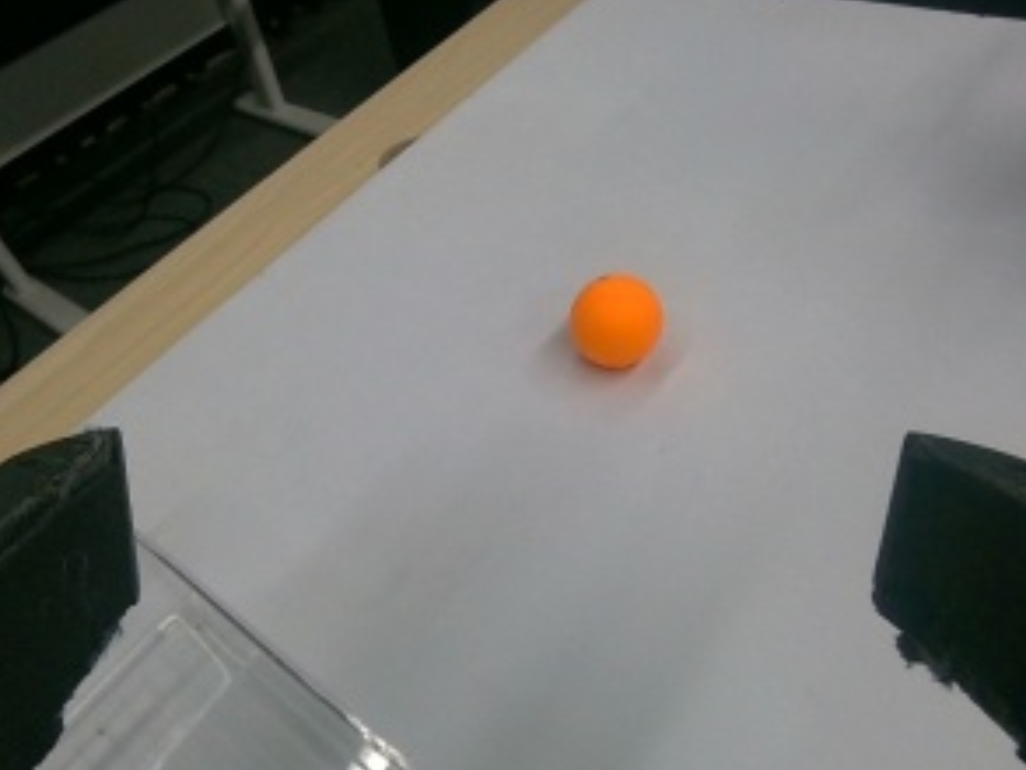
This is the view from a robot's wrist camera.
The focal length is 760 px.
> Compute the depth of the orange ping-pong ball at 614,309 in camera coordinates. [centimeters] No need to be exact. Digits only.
32
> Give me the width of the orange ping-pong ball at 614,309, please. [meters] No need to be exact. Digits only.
0.04
